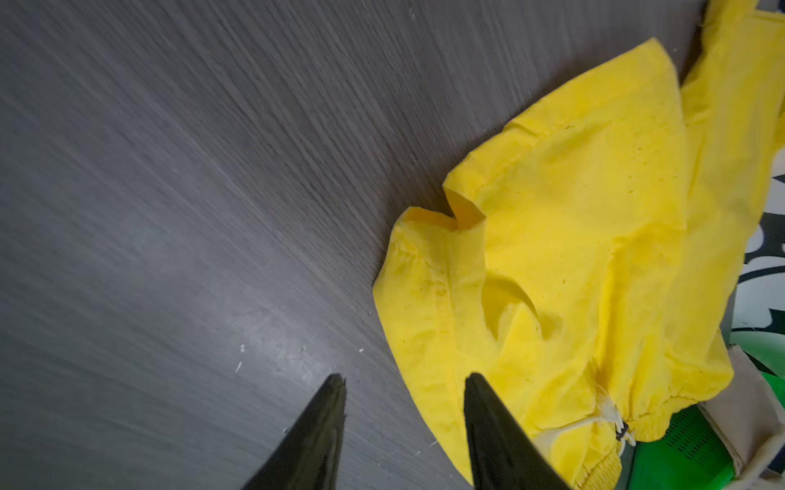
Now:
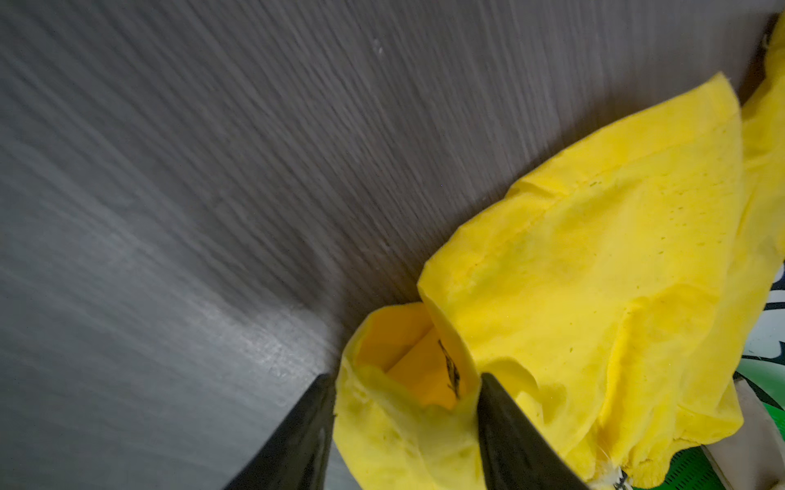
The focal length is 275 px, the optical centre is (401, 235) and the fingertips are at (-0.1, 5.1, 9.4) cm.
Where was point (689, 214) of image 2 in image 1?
[647, 154]
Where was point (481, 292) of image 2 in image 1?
[486, 207]
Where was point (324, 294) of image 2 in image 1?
[373, 191]
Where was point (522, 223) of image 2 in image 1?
[515, 155]
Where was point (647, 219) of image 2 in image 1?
[614, 159]
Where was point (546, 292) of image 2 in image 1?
[536, 211]
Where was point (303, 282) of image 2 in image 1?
[359, 179]
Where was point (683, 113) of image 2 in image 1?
[629, 67]
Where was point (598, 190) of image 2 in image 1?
[572, 132]
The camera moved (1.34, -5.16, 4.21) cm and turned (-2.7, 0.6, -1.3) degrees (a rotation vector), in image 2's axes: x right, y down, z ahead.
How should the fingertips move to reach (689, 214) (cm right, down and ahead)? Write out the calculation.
Match in image 1: (647, 154)
Lens distortion: small
With the camera's turn undone = (647, 154) rotated by (2.7, -0.6, 1.3) degrees = (647, 146)
Shift in y = 146 - 214 = -68 px
Pixels from centre = 146 - 235 = -89 px
Depth = (focal length * move down - pixels from centre * move ahead) / shift = (275 * (-5.16) - (-89) * 4.21) / (-68) = (-1419 - (-374.69)) / (-68) = -1044.31 / (-68) = 15.4 cm
Right of the camera: about 16.2 cm
Down from the camera: about -1.0 cm
From the fingertips = (right, down, depth) - fingertips = (16.2, -1.0, 15.4) - (-0.1, 5.1, 9.4) = (16.3, -6.1, 6.0) cm
Between the fingers? no
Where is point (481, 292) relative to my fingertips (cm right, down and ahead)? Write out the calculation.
Match in image 1: (486, 207)
Lens distortion: small
With the camera's turn undone = (486, 207) rotated by (2.7, -0.6, 1.3) degrees = (484, 196)
Shift in y = 196 - 292 = -96 px
Pixels from centre = 196 - 235 = -39 px
Depth = (focal length * move down - pixels from centre * move ahead) / shift = (275 * (-5.16) - (-39) * 4.21) / (-96) = (-1419 - (-164.19)) / (-96) = -1254.81 / (-96) = 13.1 cm
Right of the camera = (x - centre x) * depth / focal length = (481 - 401) * 13.1 / 275 = 3.8 cm
Down from the camera = (y - centre y) * depth / focal length = (292 - 235) * 13.1 / 275 = 2.7 cm
From the fingertips = (right, down, depth) - fingertips = (3.8, 2.7, 13.1) - (-0.1, 5.1, 9.4) = (3.9, -2.4, 3.7) cm
Between the fingers? no
